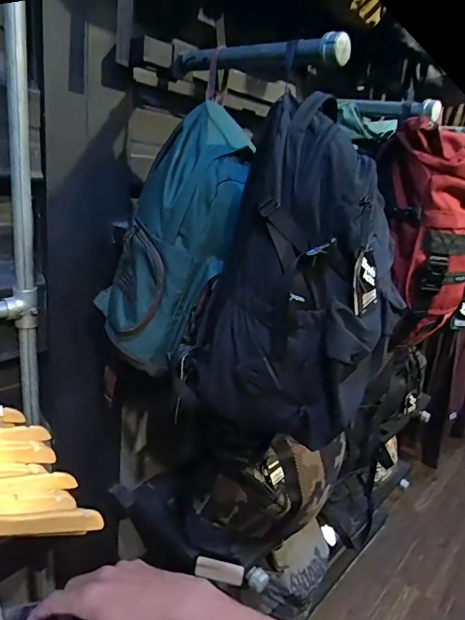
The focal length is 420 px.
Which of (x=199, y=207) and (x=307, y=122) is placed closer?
(x=307, y=122)

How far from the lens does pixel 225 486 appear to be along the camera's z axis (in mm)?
855

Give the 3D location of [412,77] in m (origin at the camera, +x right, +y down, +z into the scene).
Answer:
(0.670, -0.868, 1.564)

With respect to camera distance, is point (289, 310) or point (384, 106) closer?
point (289, 310)

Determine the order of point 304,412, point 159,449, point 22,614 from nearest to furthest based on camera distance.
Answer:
point 22,614 → point 304,412 → point 159,449

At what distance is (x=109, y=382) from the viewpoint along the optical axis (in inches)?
34.66

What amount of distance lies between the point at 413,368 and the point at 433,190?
3.133 feet

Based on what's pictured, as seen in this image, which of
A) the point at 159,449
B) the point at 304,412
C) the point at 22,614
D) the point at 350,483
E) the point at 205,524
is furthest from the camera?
the point at 350,483

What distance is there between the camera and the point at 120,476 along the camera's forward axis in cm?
111.5

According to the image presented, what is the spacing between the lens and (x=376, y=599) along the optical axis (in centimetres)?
165.2

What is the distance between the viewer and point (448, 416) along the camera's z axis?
222.0cm

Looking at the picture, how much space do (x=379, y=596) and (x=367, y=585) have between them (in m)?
0.054

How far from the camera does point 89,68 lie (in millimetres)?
746

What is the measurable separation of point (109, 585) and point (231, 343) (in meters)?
0.302

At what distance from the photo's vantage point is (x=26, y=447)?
2.166ft

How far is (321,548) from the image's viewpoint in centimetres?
110.5

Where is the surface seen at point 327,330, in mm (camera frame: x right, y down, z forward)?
(118, 26, 521)

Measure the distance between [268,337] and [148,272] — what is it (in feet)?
0.844

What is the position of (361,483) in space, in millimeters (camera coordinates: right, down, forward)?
(432, 580, 1406)

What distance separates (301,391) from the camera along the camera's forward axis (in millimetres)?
552

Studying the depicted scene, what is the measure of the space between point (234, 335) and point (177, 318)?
158 mm

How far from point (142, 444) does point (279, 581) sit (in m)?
0.471

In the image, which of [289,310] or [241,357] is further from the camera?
[241,357]
